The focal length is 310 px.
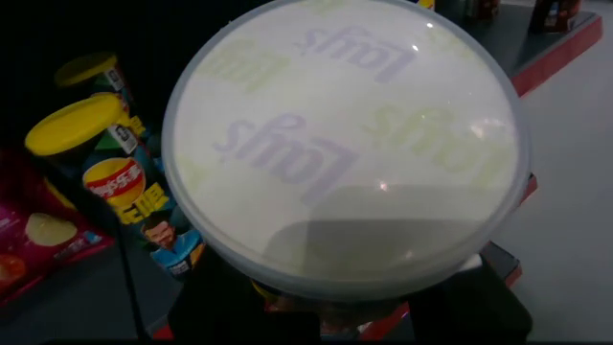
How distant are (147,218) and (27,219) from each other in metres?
0.243

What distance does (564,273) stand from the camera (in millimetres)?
1146

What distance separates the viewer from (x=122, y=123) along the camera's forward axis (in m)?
0.238

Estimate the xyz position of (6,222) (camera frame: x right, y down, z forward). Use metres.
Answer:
(-0.366, 0.050, 0.372)

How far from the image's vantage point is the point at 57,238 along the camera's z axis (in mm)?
396

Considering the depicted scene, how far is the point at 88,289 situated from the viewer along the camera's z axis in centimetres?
38.5

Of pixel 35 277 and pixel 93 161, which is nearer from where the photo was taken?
pixel 93 161

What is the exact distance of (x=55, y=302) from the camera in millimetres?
384

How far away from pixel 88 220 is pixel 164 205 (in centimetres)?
25.2

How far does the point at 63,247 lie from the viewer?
0.400 metres

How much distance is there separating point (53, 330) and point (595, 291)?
4.957 feet

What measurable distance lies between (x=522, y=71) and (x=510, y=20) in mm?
216

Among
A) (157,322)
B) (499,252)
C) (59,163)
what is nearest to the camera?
(59,163)

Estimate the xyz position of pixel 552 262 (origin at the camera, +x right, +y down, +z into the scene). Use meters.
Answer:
(0.924, 0.306, 1.178)

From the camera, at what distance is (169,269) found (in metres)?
0.320

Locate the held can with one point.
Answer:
(345, 144)

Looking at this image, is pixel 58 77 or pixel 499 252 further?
pixel 499 252

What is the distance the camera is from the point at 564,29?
538mm
